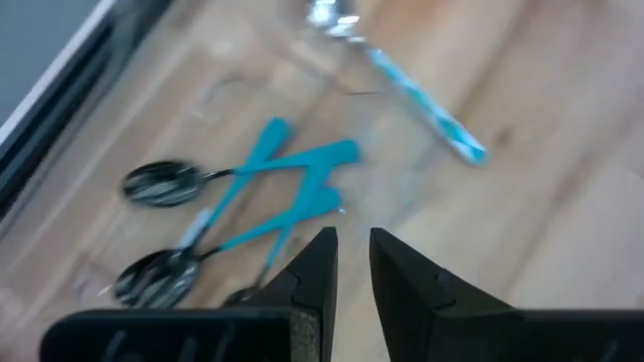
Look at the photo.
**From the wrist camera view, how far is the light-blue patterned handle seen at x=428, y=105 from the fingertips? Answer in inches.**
approx. 6.9 inches

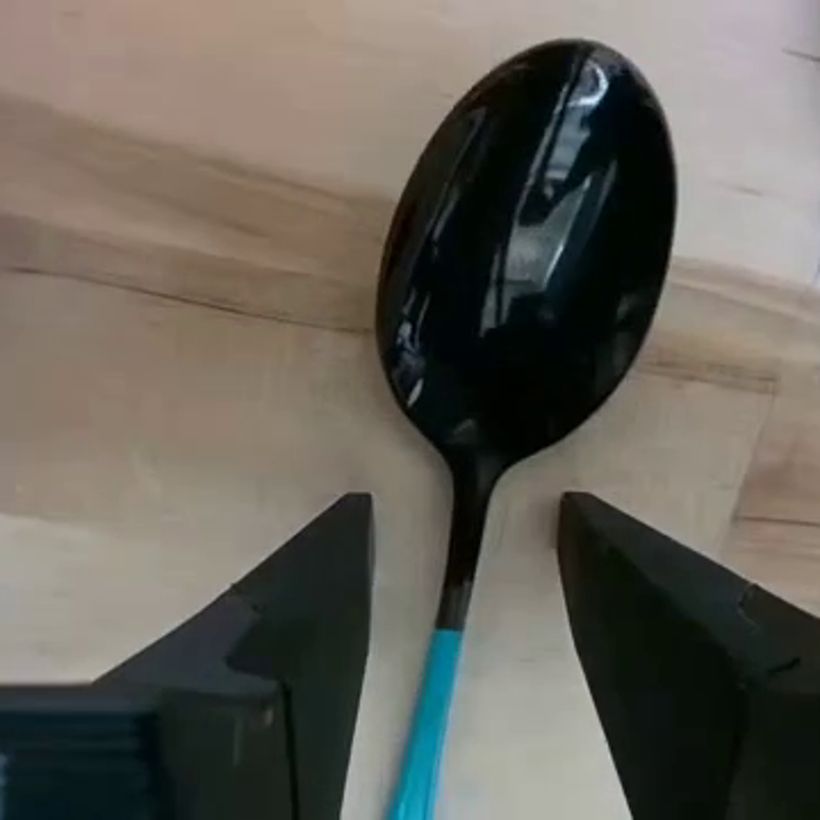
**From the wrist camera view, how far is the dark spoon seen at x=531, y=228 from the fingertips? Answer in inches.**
approx. 1.9 inches

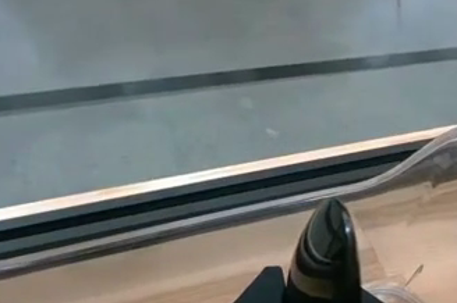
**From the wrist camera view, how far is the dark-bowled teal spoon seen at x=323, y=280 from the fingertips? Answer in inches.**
approx. 1.1 inches

